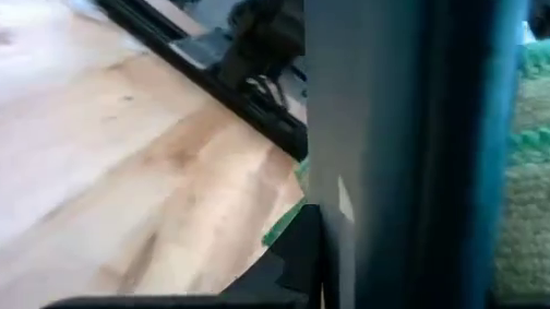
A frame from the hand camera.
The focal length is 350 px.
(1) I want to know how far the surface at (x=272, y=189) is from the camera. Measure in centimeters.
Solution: About 39.8 cm from the camera.
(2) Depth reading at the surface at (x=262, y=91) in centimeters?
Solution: It's about 49.3 cm away.
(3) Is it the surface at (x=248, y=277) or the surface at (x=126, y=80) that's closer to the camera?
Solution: The surface at (x=248, y=277).
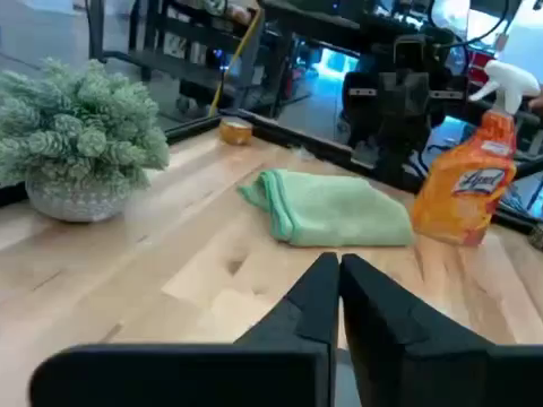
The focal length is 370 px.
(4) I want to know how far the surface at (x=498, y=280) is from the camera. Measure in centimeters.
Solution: About 48.6 cm from the camera.
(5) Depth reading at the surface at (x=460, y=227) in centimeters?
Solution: It's about 54.2 cm away.
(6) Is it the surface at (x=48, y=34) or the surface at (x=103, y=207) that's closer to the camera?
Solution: The surface at (x=103, y=207).
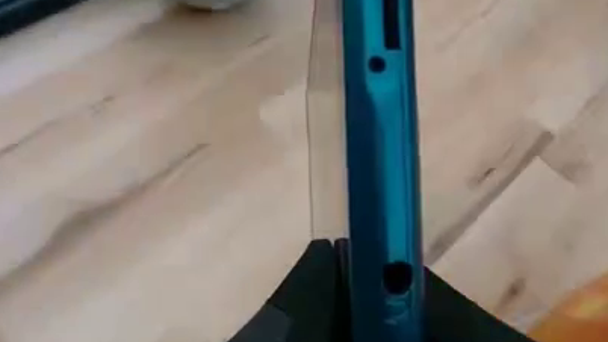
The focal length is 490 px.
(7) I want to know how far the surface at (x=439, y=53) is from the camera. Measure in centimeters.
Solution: About 45.5 cm from the camera.
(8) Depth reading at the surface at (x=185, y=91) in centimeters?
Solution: It's about 39.8 cm away.
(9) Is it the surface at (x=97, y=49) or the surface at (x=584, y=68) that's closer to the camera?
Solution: The surface at (x=97, y=49).
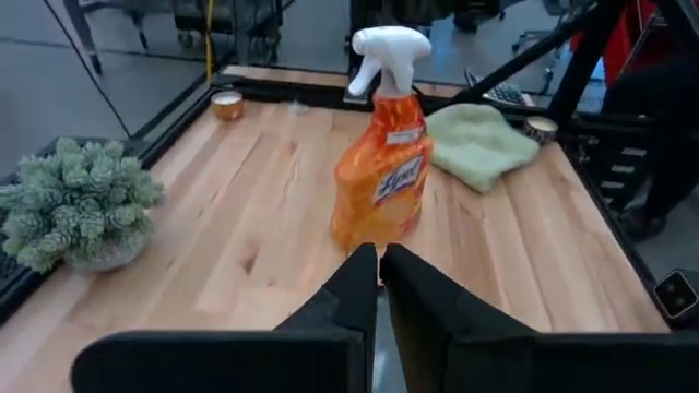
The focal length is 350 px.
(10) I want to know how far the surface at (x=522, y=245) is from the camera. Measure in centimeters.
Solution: About 49.6 cm from the camera.
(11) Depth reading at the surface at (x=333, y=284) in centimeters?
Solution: It's about 7.6 cm away.
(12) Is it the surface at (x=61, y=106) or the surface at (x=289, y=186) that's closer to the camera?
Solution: The surface at (x=289, y=186).
